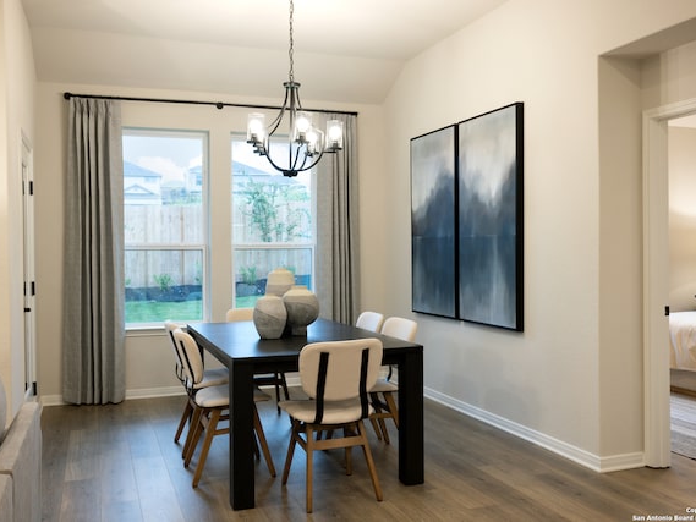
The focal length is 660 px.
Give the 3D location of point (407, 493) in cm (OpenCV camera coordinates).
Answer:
(31, 119, 339)

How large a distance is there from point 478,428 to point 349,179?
2.73 meters

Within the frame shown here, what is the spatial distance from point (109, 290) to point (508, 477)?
11.8ft

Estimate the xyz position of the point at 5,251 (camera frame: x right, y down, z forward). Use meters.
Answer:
(-1.81, -0.05, 3.50)

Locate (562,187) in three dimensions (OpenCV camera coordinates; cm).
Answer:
(128, -44, 398)

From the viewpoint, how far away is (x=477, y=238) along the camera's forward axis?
4792 mm

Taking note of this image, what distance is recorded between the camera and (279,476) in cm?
366

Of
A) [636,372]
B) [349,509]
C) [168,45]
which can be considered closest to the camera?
[349,509]

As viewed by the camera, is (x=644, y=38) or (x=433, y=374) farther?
(x=433, y=374)

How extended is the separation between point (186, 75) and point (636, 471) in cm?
453

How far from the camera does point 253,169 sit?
620 centimetres

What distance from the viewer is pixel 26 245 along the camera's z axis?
4.81 metres

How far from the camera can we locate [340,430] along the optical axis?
4535 millimetres

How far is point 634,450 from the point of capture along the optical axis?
12.4 feet

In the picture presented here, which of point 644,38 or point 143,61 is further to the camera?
point 143,61

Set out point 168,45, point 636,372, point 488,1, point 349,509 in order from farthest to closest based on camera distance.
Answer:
point 168,45 > point 488,1 > point 636,372 > point 349,509

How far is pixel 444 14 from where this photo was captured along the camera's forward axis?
4.75m

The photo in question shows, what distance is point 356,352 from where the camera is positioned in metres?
3.22

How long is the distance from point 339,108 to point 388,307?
198 centimetres

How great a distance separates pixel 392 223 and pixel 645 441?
10.4 ft

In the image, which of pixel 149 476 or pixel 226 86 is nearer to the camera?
pixel 149 476

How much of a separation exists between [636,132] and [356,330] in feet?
6.66

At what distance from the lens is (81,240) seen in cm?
548
